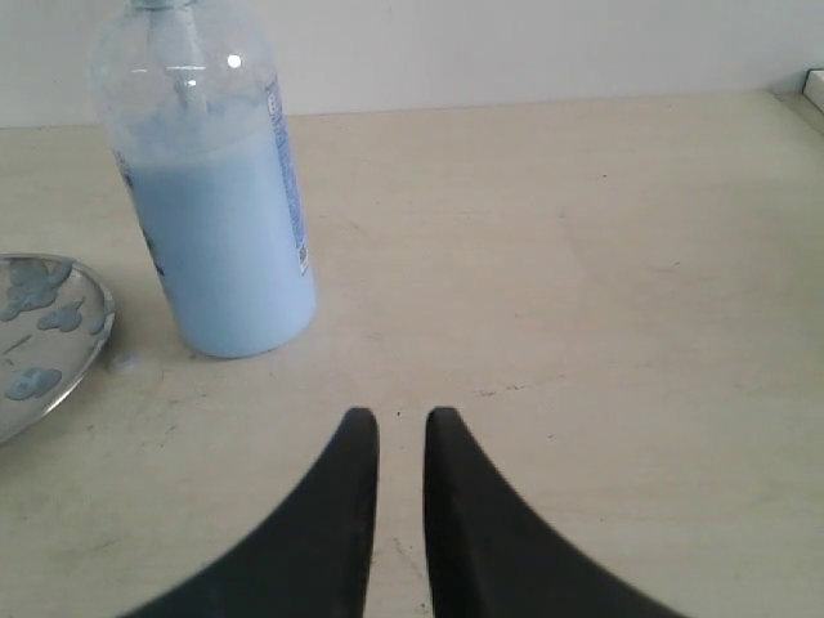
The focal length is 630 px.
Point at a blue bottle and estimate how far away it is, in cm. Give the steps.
Position in the image: (184, 77)
Edge pixels: (128, 190), (291, 157)
Apparent size = √((291 - 128)² + (190 - 157)²) = 166 px
True size ≈ 8.2 cm
Depth = focal length · true size / apparent size = 630 · 8.2 / 166 = 31.1 cm
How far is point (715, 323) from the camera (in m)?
0.379
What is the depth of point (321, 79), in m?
0.650
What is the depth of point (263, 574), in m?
0.064
